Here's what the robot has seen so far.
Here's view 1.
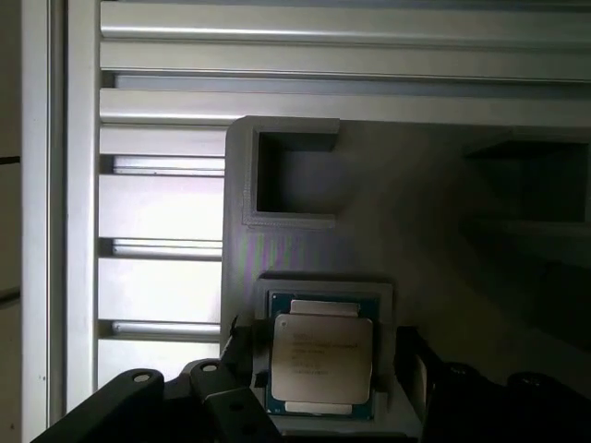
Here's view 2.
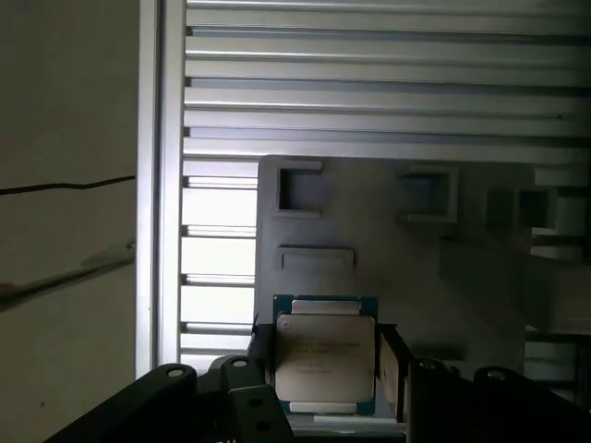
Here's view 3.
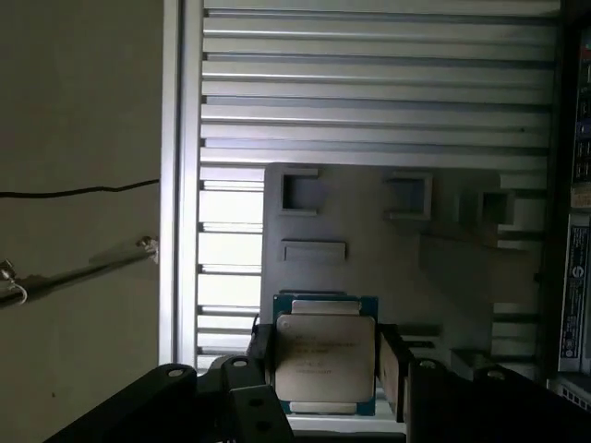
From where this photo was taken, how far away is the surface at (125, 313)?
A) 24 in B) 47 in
B) 47 in
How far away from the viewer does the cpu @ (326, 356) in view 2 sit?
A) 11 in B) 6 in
B) 6 in
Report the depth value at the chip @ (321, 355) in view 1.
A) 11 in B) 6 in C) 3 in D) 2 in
B) 6 in
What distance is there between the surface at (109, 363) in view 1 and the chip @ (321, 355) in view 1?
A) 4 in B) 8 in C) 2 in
A) 4 in
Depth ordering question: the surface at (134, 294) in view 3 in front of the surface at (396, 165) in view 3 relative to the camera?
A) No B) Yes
A) No
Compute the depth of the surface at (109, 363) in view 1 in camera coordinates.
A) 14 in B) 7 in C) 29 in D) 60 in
B) 7 in
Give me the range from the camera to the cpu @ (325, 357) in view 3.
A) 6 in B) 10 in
A) 6 in
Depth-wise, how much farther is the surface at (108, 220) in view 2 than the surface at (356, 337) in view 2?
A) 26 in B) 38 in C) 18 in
B) 38 in
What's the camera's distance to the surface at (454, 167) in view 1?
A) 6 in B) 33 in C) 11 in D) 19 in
A) 6 in
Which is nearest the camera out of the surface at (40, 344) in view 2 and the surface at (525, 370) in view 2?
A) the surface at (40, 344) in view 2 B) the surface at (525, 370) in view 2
B) the surface at (525, 370) in view 2
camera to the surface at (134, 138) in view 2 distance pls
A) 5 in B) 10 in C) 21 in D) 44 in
D) 44 in
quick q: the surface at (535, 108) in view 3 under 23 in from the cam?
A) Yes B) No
A) Yes
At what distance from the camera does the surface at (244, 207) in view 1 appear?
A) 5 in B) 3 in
A) 5 in
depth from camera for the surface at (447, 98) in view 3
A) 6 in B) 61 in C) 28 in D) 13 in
D) 13 in
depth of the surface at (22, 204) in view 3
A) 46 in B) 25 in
A) 46 in
